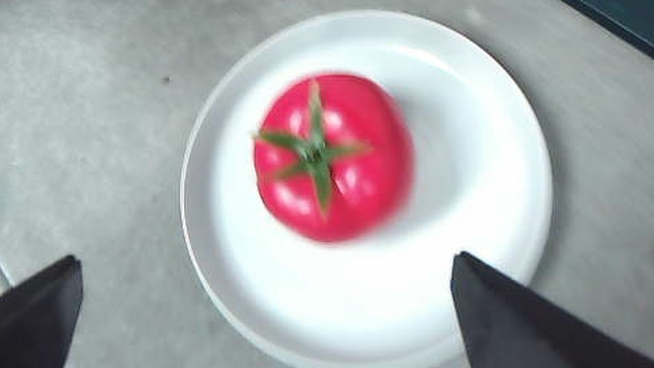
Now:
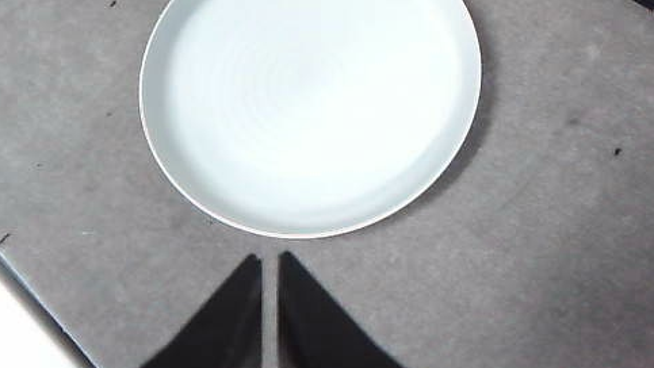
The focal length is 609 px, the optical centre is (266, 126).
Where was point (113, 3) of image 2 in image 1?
[166, 80]
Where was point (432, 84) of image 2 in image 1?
[493, 200]
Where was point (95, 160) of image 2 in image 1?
[138, 248]
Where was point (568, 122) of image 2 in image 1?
[651, 259]
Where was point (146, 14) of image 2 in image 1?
[196, 94]
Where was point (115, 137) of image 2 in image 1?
[158, 225]
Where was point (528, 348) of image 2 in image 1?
out of view
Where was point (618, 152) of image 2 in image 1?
out of view
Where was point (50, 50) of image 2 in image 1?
[103, 127]
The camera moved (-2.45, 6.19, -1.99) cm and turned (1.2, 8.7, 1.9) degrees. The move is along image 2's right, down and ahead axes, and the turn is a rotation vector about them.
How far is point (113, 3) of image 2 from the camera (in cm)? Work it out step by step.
In image 1: (166, 80)
Lens distortion: small
Corrected for the turn = (166, 80) rotated by (-1.2, -8.7, -1.9) degrees = (67, 96)
Parallax in y = 96 - 3 = 93 px
Pixels from centre = 96 - 126 = -30 px
Depth = (focal length * move down - pixels from centre * move ahead) / parallax = (609 * 6.19 - (-30) * (-1.99)) / 93 = (3769.71 - 59.7) / 93 = 3710.01 / 93 = 39.9 cm
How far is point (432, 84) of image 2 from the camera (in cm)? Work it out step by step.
In image 1: (493, 200)
Lens distortion: small
Corrected for the turn = (493, 200) rotated by (-1.2, -8.7, -1.9) degrees = (395, 204)
Parallax in y = 204 - 84 = 120 px
Pixels from centre = 204 - 126 = 78 px
Depth = (focal length * move down - pixels from centre * move ahead) / parallax = (609 * 6.19 - 78 * (-1.99)) / 120 = (3769.71 - (-155.22)) / 120 = 3924.93 / 120 = 32.7 cm
